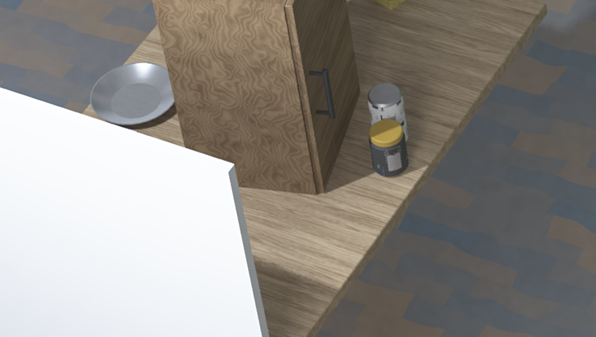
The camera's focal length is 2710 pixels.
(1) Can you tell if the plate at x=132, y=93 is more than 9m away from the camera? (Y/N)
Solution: N
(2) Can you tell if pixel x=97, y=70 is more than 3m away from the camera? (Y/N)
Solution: Y
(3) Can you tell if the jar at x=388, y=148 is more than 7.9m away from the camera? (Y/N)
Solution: N
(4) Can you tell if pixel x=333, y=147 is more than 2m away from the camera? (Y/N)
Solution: Y
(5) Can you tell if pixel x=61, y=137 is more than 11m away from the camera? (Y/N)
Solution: N
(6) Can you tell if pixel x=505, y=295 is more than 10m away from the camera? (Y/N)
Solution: N
